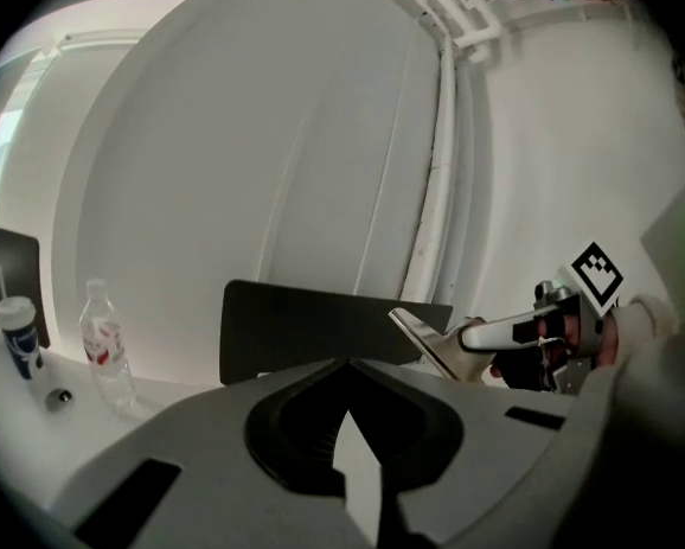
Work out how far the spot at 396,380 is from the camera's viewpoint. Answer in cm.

6.8

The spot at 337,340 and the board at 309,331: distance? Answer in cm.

8.2

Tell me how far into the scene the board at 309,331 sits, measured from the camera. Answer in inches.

14.8

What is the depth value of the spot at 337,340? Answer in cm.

41.9

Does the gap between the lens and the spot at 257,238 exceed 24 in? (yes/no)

No

